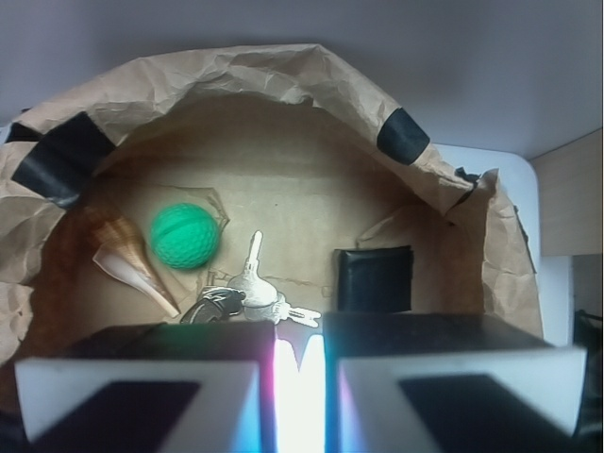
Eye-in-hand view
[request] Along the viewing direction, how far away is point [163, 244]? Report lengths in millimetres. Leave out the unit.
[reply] 179
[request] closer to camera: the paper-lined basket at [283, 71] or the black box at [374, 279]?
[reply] paper-lined basket
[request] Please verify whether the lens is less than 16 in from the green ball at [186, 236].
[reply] Yep
